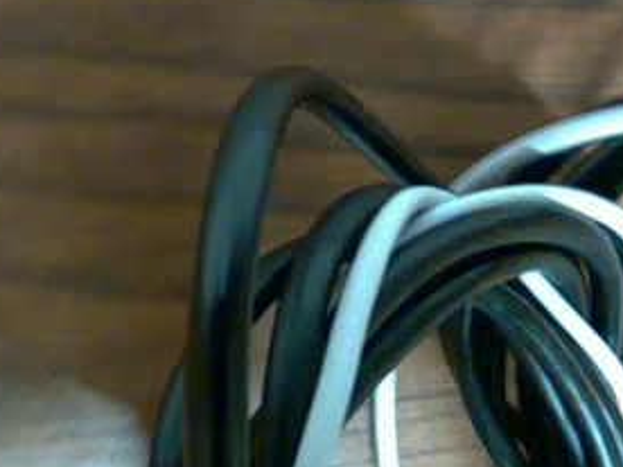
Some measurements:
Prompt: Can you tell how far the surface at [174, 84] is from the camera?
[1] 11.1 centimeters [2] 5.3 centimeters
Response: [1]

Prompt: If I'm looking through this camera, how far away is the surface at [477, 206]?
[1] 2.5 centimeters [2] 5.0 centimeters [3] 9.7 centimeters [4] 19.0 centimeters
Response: [3]

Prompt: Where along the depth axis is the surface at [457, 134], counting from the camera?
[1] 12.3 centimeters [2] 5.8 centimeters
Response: [1]

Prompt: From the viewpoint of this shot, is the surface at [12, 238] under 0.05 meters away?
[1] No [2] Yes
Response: [1]

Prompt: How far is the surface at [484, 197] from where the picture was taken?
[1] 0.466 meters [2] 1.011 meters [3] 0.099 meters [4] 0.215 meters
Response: [3]

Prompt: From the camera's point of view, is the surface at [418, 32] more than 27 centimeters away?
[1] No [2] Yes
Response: [1]

